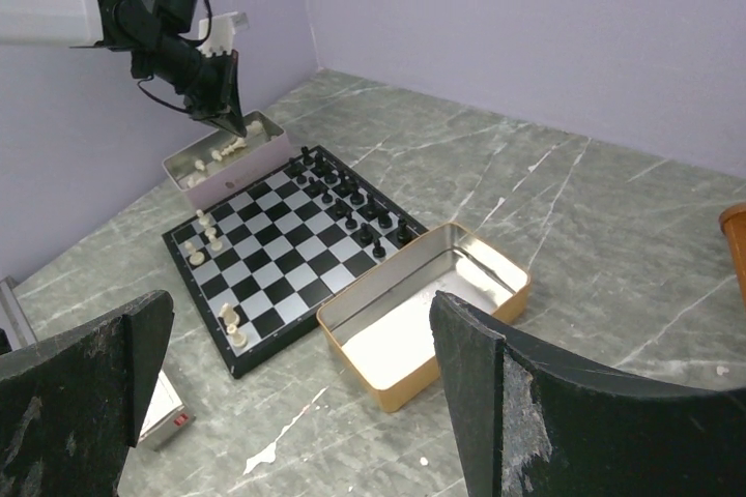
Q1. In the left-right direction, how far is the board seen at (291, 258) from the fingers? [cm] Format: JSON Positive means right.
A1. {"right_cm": -2.7}

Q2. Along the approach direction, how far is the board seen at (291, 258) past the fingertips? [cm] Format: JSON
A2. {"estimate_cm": 27.3}

